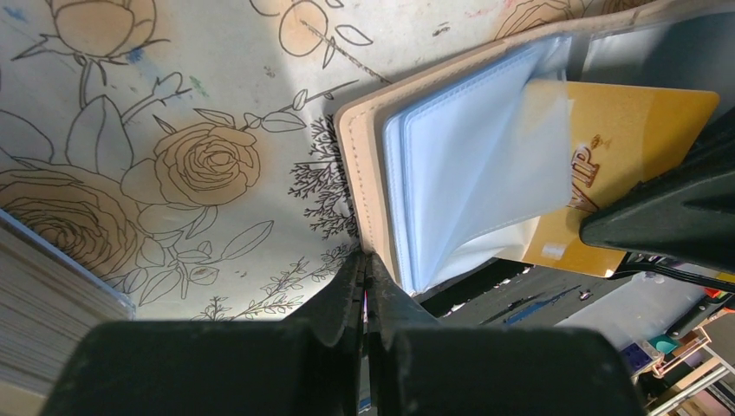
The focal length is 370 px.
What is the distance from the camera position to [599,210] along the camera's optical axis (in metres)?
0.143

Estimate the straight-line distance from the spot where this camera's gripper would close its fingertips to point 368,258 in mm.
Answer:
16

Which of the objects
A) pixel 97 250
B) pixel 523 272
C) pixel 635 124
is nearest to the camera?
pixel 97 250

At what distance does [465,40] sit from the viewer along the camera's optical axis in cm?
10.8

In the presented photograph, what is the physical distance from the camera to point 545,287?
0.845 feet

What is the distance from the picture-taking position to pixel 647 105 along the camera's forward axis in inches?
4.63

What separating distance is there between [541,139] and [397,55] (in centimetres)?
6.2

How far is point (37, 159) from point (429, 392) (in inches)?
3.79

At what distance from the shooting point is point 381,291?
0.099 meters

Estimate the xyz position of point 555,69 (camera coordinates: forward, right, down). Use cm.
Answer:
(12.2, 6.1, -4.7)

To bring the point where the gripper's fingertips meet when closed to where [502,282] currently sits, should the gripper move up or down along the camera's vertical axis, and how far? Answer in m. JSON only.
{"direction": "down", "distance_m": 0.024}

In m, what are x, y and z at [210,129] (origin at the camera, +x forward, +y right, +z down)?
(0.093, -0.040, -0.021)

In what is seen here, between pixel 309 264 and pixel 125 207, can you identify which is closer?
pixel 125 207

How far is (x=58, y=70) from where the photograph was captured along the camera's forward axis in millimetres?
73

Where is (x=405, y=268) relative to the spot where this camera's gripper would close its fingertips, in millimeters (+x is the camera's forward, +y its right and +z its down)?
(2, 17, 4)

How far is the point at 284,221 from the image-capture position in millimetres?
122

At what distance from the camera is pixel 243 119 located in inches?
3.73

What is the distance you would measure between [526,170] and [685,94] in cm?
5.0

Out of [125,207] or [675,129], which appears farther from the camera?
[675,129]

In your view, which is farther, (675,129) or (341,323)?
(675,129)

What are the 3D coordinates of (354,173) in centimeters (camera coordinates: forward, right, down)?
(11.4, -0.4, -1.2)

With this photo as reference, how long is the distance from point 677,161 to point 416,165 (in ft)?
0.295

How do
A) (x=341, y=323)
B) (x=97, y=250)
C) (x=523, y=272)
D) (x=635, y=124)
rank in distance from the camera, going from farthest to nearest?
1. (x=523, y=272)
2. (x=635, y=124)
3. (x=97, y=250)
4. (x=341, y=323)

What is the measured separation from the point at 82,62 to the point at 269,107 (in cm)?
3.8

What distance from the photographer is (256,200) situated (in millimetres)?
112

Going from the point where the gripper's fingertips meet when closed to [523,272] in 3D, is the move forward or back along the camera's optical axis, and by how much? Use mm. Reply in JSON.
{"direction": "forward", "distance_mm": 79}

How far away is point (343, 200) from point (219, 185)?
4.1cm
